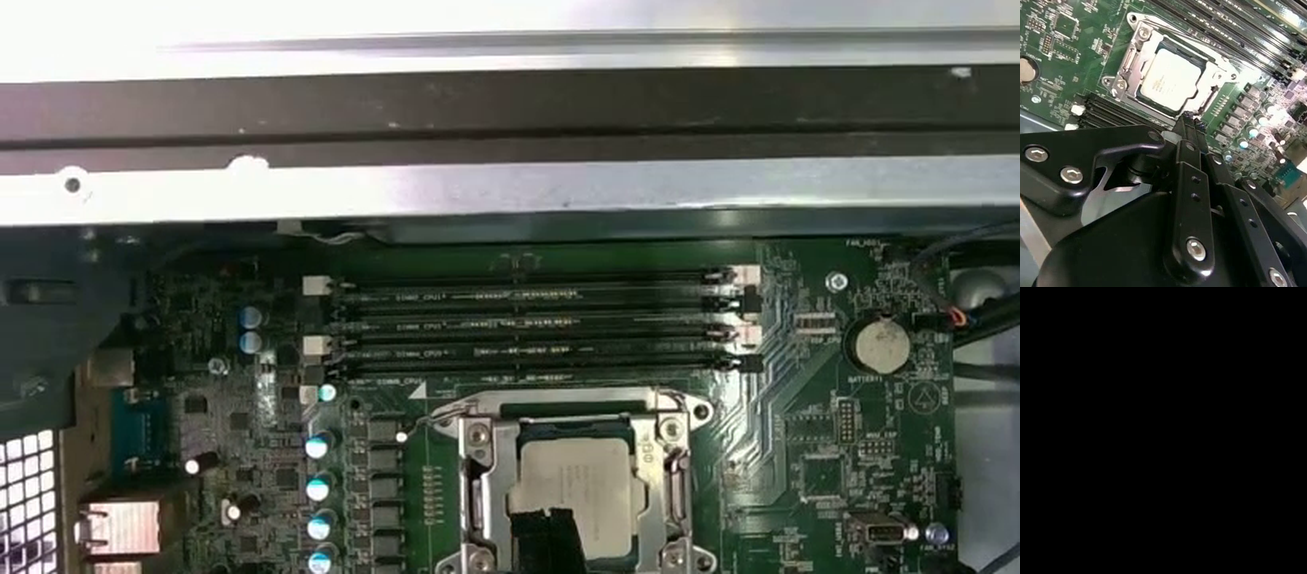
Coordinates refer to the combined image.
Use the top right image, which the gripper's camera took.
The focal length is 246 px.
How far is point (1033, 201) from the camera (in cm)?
7.0
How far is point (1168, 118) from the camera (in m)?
0.227
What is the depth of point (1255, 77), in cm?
20.9
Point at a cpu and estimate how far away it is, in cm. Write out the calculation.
Position in the image: (1169, 76)
Endpoints: (1158, 104), (1184, 58)
Size in pixels = sqrt((1184 - 1158)^2 + (104 - 58)^2) = 53 px
Physical size: about 4.4 cm
Depth = focal length * physical size / size in pixels = 246 * 4.4 / 53 = 20.4 cm
